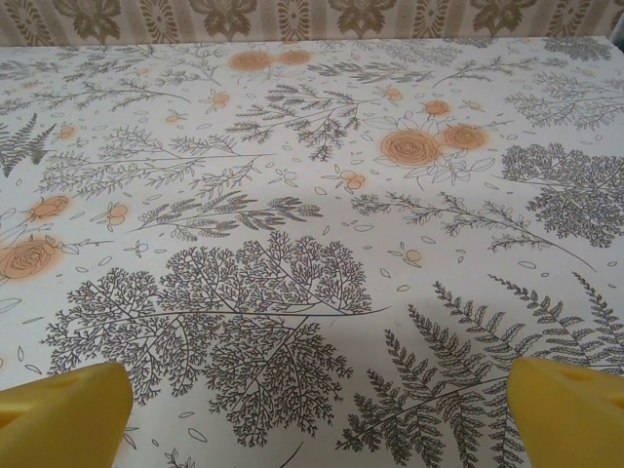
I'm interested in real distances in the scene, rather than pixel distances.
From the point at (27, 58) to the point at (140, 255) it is 12 inches.
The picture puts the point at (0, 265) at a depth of 8 inches.
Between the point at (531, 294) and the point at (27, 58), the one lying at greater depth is the point at (27, 58).
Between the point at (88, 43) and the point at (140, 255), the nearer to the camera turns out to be the point at (140, 255).
